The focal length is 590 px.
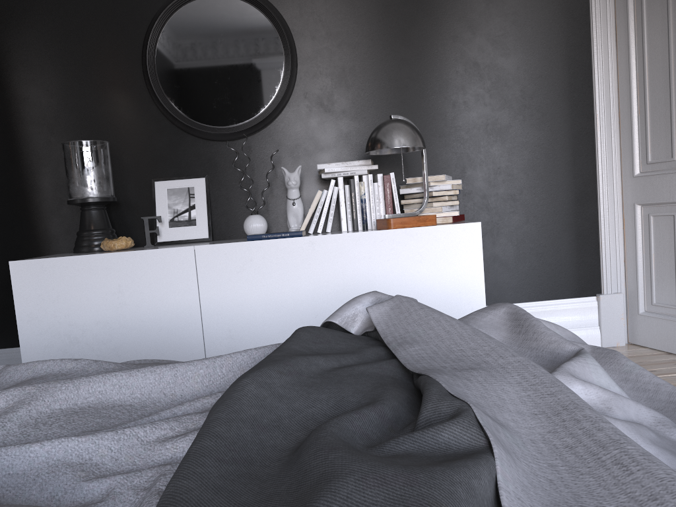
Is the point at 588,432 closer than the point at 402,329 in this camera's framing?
Yes

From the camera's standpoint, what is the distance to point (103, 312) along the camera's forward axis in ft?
9.75

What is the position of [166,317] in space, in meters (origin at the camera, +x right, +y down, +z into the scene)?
(-0.88, 0.27, 2.99)

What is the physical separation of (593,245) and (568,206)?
0.99 feet

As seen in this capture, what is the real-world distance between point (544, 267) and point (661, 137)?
100 cm

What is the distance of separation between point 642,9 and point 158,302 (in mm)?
3199

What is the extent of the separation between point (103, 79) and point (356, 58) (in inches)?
60.0

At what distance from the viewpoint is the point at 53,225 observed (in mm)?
3567

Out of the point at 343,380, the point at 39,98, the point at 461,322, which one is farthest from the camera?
the point at 39,98

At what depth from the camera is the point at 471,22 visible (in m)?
3.57

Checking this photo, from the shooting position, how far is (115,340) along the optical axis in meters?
2.99

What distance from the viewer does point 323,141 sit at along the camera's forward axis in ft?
11.8

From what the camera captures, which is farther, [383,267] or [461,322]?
[383,267]

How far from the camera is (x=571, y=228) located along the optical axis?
12.2 feet

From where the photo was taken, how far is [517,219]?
368cm

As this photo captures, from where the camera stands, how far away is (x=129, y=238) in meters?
3.20

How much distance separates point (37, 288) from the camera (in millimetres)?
2948

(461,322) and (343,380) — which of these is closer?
(343,380)

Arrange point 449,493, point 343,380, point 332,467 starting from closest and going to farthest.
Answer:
point 449,493 < point 332,467 < point 343,380

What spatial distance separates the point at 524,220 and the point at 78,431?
325 centimetres

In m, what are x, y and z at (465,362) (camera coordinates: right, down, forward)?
(0.22, 0.17, 1.01)

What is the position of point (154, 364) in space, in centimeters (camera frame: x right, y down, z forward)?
(-42, 23, 135)

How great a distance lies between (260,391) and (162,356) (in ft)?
7.55
